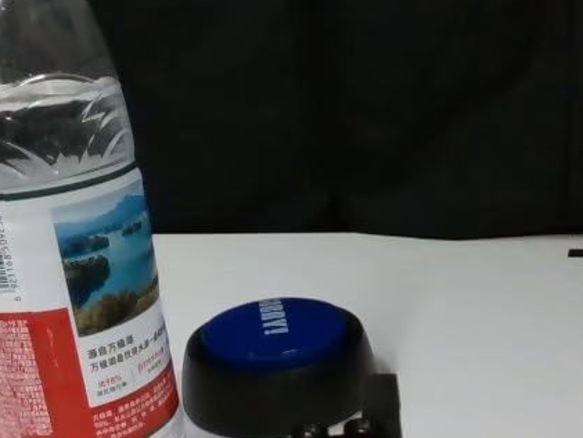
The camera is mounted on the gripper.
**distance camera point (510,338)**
Close to 411 millimeters.

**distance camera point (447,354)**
Close to 403 millimeters.

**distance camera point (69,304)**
Close to 260 millimeters.

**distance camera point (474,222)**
Close to 566 millimeters.

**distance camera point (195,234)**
Close to 646 millimeters.

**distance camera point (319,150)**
Close to 614 millimeters.

